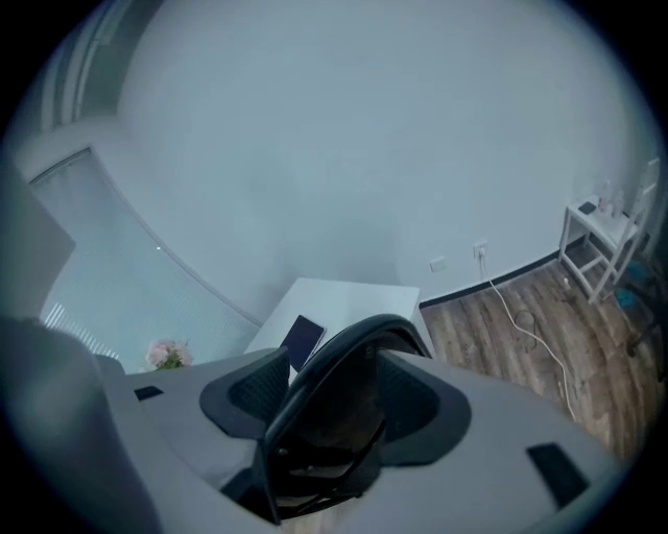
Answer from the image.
What's the depth to the surface at column 326, row 228? Answer in a sentence. Answer: I'd estimate 76 centimetres.
Please identify which of the surface at column 415, row 293 and the surface at column 278, row 166 is nearest the camera. Tell me briefly. Answer: The surface at column 415, row 293, I think.
How far would I have to move to get from the surface at column 326, row 228 to the surface at column 415, row 293 in a straight line? Answer in a sentence. Answer: It's about 54 centimetres.
Depth check: which is nearer the camera, the surface at column 424, row 317 or the surface at column 456, row 207? Tell me briefly. Answer: Closer: the surface at column 456, row 207
Estimate the camera's range to the surface at column 449, row 180. Answer in a sentence. Answer: The camera is 51 centimetres from the surface at column 449, row 180.
need distance the surface at column 268, row 251 to the surface at column 456, row 207
Tell me briefly. Answer: Approximately 101 centimetres.
